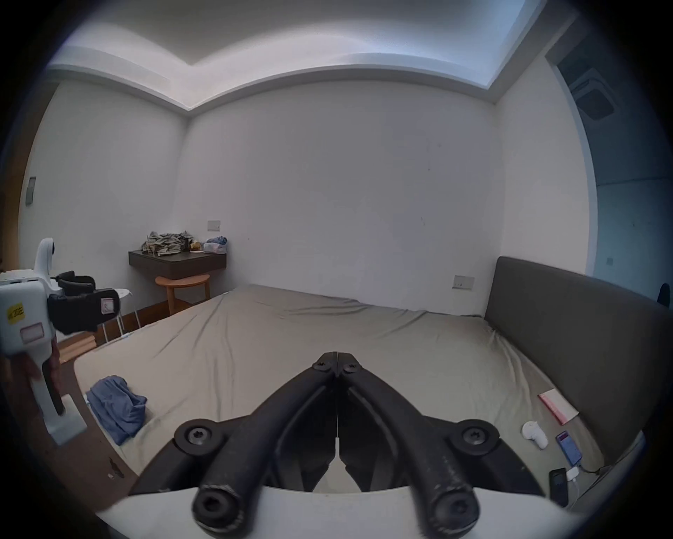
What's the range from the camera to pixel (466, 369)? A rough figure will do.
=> 0.7 m.
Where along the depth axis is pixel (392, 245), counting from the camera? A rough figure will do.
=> 1.4 m.
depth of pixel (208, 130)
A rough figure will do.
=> 1.5 m.
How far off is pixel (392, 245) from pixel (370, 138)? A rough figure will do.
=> 0.8 m.
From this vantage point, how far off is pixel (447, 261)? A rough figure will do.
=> 1.3 m.
